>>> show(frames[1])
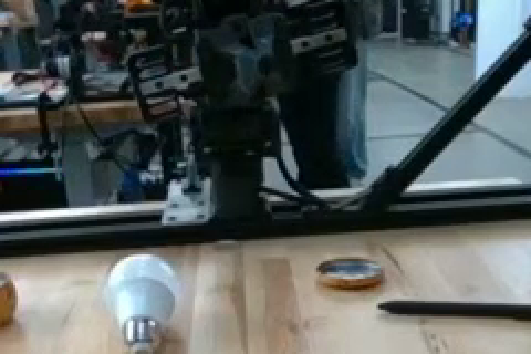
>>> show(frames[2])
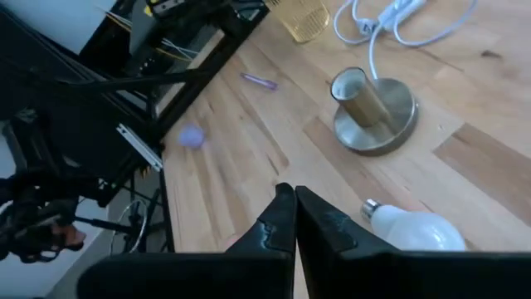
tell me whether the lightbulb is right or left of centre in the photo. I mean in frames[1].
left
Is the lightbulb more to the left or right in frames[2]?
right
